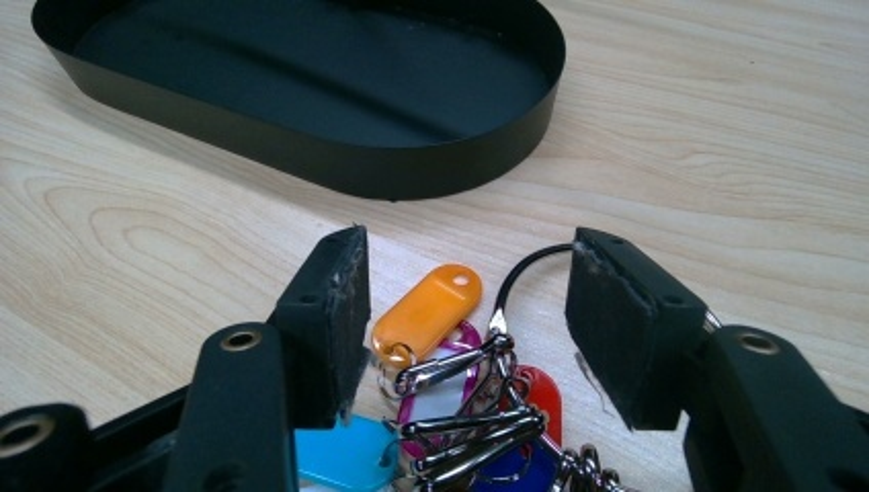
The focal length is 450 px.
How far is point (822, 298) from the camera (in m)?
0.16
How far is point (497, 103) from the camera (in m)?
0.23
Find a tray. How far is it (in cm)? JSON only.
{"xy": [382, 97], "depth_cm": 23.2}
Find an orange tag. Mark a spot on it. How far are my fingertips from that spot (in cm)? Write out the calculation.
Where the fingertips would meet: at (468, 271), depth: about 11.2 cm
Orange tag: at (439, 302), depth: about 15.6 cm
Forward = object depth - fingertip depth = 15.6 - 11.2 = 4.4 cm
Right of the fingertips: about -0.7 cm
Down from the fingertips: about 1.3 cm
Total distance = sqrt(forward^2 + right^2 + down^2) = sqrt(4.4^2 + (-0.7)^2 + 1.3^2) = 4.6 cm
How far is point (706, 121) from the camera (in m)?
0.22
